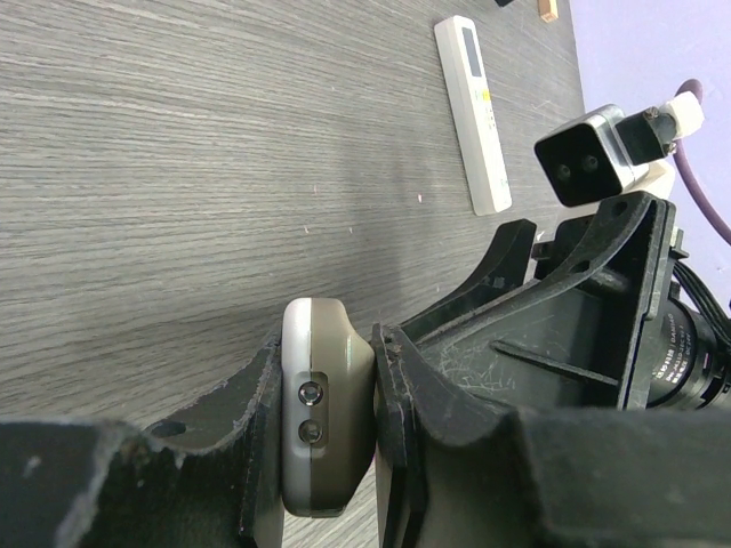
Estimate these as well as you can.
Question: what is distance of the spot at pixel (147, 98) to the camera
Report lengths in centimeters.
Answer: 18.2 cm.

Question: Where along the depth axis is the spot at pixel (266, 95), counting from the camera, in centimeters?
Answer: 23.0 cm.

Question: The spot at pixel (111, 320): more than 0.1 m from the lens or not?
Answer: Yes.

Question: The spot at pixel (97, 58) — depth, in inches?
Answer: 6.6 in.

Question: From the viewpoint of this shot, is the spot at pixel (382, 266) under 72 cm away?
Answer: Yes.

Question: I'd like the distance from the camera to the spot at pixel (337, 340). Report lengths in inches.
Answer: 4.2 in.

